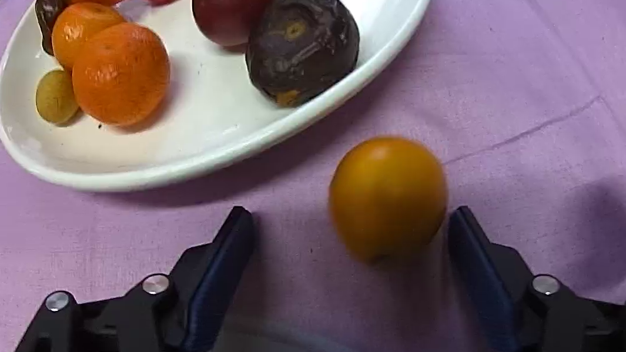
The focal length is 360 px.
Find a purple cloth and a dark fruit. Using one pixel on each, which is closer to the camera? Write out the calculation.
Purple cloth: pixel (572, 42), depth ≈ 16.4 cm
Dark fruit: pixel (304, 42), depth ≈ 12.1 cm
Depths: 12.1 < 16.4
Closer: dark fruit
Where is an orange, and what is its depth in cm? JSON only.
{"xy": [121, 69], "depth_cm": 11.7}
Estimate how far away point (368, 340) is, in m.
0.10
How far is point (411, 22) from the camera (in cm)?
12.4
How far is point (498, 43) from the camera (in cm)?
16.6
